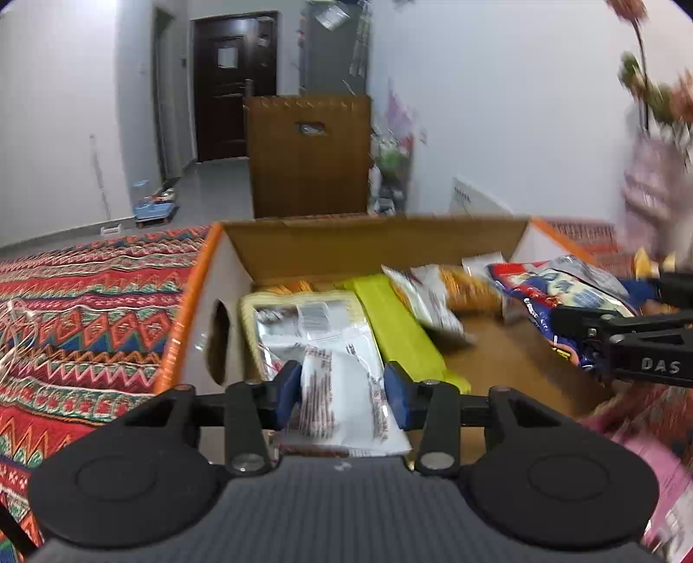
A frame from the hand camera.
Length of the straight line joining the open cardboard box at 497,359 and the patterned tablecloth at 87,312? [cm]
About 38.8 centimeters.

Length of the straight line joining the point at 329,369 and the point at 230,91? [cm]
About 458.3 centimeters.

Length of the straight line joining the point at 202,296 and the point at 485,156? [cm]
About 124.0 centimeters.

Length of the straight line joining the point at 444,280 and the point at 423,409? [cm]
About 19.7 centimeters.

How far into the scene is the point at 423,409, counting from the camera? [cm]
9.4 centimeters.

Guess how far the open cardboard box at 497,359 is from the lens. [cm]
The camera is 23.0 centimeters from the open cardboard box at 497,359.

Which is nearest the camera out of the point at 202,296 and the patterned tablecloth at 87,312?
The point at 202,296 is the nearer one.

